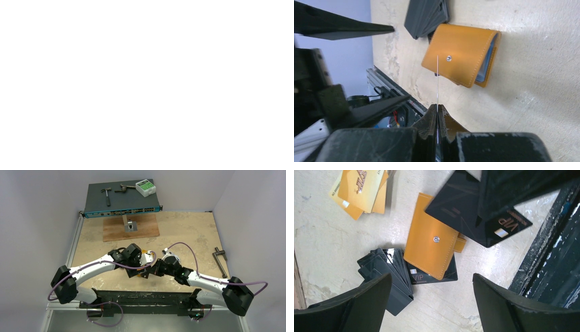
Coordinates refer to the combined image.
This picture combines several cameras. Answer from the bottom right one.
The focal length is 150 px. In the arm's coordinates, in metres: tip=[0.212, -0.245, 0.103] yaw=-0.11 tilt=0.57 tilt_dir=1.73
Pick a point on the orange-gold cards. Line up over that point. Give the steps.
Orange-gold cards: at (361, 190)
Spot straight below the gripper: (439, 258)
Gap right in the picture ≈ -0.114 m
Gap up in the picture ≈ 0.089 m
Picture right, in the arm's axes = (cos(yaw), sin(yaw)) = (cos(-0.11), sin(-0.11)) = (0.994, -0.110)
Picture up, in the arm's axes = (-sin(yaw), cos(yaw)) = (0.110, 0.994)
Move = gap right × picture right + gap up × picture up = -0.114 × (0.994, -0.110) + 0.089 × (0.110, 0.994) = (-0.104, 0.101) m
New position = tip + move = (0.212, -0.245) + (-0.104, 0.101) = (0.108, -0.144) m
Distance to move = √((-0.104)² + 0.101²) = 0.145 m
Lined up before moving (within 0.02 m)? 0.145 ≥ 0.02, so no
